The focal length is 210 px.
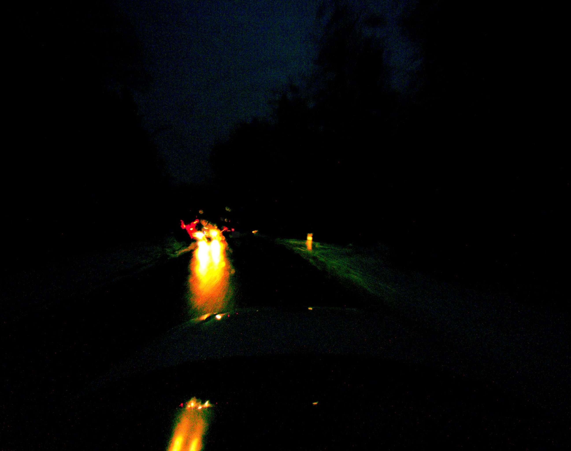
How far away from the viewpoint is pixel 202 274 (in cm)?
735

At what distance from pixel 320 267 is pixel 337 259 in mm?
2537

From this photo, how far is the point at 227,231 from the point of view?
28568 mm

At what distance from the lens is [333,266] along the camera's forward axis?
25.3 ft

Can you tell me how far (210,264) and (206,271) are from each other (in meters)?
1.44

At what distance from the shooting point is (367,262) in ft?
34.1

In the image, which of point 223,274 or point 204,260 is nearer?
point 223,274

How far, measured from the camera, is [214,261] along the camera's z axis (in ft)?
32.9

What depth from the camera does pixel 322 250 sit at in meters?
13.2

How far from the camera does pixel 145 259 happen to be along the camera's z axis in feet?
37.5

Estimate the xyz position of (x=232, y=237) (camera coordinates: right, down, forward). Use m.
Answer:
(-7.62, 1.72, 28.82)

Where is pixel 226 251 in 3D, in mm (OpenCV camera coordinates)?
(-4024, 1730, 13651)

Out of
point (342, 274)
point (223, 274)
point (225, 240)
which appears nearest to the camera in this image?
point (342, 274)

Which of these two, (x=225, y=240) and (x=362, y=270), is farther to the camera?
(x=225, y=240)

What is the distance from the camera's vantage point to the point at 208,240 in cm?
2609

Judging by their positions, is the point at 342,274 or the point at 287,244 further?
the point at 287,244

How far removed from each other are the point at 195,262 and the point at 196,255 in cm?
261

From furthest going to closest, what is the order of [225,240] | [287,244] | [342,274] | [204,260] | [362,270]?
1. [225,240]
2. [287,244]
3. [204,260]
4. [362,270]
5. [342,274]

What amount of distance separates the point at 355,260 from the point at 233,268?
5935 millimetres

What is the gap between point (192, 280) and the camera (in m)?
6.59

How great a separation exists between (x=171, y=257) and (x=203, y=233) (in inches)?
619

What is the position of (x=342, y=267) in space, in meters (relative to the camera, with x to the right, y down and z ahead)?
(1.99, 1.58, 8.00)

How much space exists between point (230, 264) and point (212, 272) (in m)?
1.49
